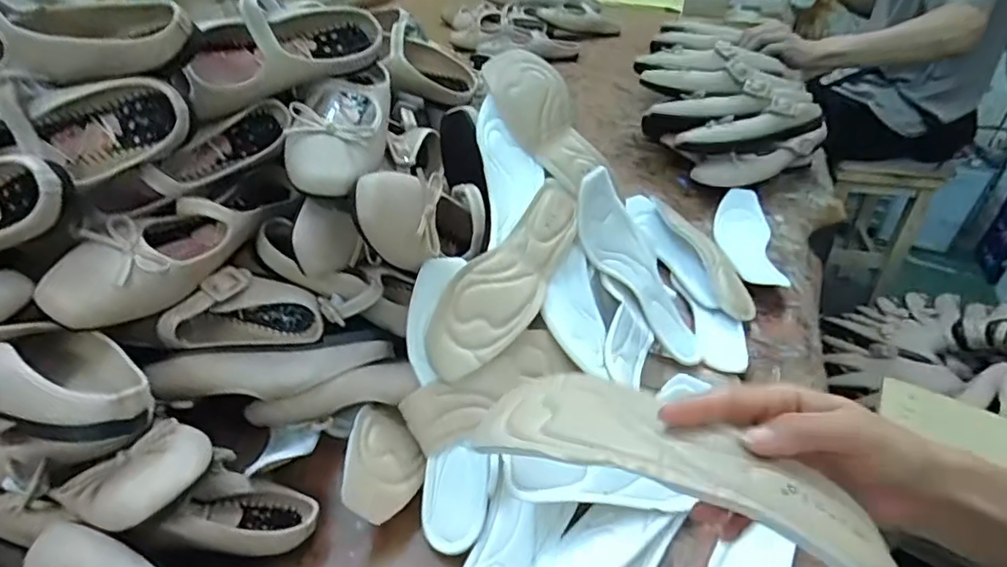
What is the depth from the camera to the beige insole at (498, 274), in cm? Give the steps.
Edge pixels: (576, 213), (430, 363)
Real span across the line of sight ~ 19.3 cm
Span in pixels = sqrt((576 - 430)**2 + (363 - 213)**2) = 209 px
Focal length ~ 580 px
Depth = focal length * real span / span in pixels = 580 * 19.3 / 209 = 53.6 cm
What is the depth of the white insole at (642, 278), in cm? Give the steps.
Edge pixels: (582, 177), (686, 365)
Real span across the line of sight ~ 21.9 cm
Span in pixels = sqrt((686 - 582)**2 + (365 - 177)**2) = 215 px
Depth = focal length * real span / span in pixels = 580 * 21.9 / 215 = 59.1 cm
